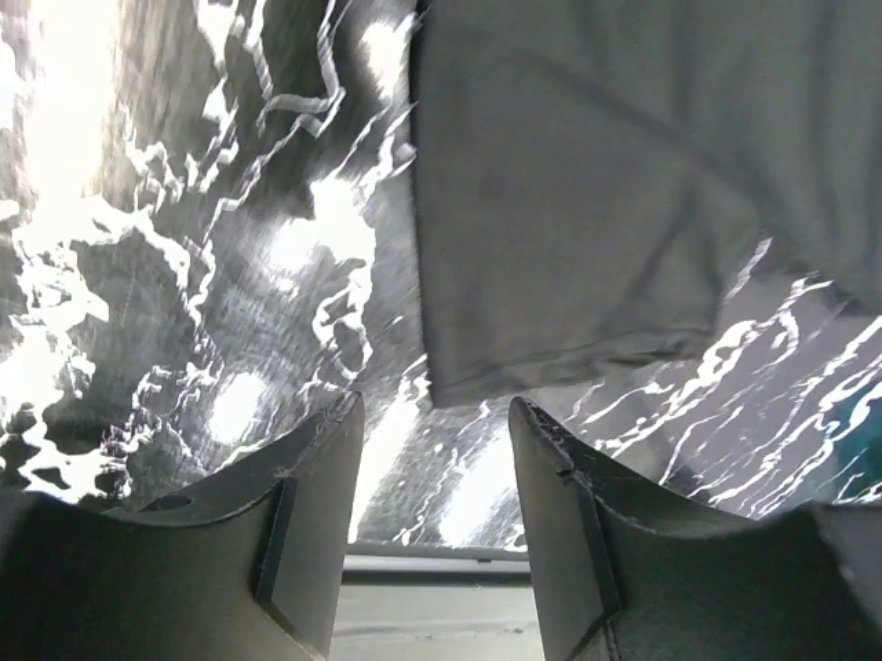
Prompt: how far forward must the claw go to be level with the black cloth at (613, 145)
I need it in cm. Return JSON.
Response: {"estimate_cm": 9.7}

Prompt: Relative to where the hand is now, is the black cloth at (613, 145) left or right? Return JSON.
Response: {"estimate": "right"}

